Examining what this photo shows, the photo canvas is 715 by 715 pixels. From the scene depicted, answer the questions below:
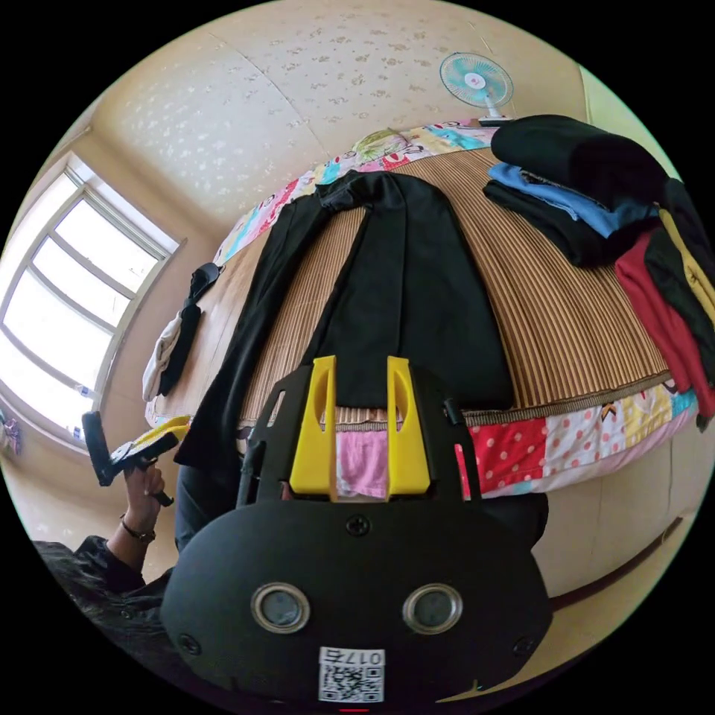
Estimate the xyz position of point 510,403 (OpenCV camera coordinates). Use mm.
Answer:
(146, 34, 167)

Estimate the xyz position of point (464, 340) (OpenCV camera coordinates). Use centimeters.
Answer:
(11.9, -2.9, 21.5)

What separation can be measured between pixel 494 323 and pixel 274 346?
0.356m

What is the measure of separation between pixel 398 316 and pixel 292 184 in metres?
1.460

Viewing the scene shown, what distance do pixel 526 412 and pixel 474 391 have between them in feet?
0.188

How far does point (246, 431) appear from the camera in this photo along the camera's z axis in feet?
1.058

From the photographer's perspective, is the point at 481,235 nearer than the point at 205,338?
Yes

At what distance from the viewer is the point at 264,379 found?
1.167 feet

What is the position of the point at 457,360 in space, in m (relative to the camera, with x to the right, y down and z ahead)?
(0.107, -0.007, 0.210)

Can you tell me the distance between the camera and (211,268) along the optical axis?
849mm

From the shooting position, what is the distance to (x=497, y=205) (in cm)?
27.4

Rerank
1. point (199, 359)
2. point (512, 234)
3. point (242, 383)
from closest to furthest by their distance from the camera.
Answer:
1. point (512, 234)
2. point (242, 383)
3. point (199, 359)

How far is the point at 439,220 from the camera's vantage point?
304 mm

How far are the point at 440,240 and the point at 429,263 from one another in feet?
0.189

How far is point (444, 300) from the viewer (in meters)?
0.246

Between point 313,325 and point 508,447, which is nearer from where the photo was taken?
point 508,447

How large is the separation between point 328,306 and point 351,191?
1.199ft

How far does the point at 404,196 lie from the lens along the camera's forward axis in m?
0.374

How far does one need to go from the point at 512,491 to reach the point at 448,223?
398 millimetres

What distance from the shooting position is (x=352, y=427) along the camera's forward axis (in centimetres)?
24.0

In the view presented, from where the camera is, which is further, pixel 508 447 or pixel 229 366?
pixel 229 366

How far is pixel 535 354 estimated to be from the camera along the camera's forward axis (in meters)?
0.172

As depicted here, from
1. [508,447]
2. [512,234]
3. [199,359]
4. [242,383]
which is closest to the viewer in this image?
[508,447]
